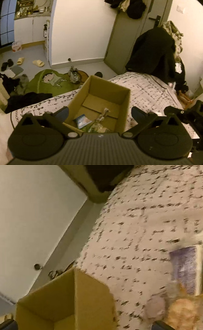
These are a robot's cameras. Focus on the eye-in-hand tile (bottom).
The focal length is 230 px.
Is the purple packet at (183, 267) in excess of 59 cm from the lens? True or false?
false
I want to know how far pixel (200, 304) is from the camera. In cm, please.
27.2 cm
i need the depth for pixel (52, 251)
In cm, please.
149.7 cm
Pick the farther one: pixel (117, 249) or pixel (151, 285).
pixel (117, 249)
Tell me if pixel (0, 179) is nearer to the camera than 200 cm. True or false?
true
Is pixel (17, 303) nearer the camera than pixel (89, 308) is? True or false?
false
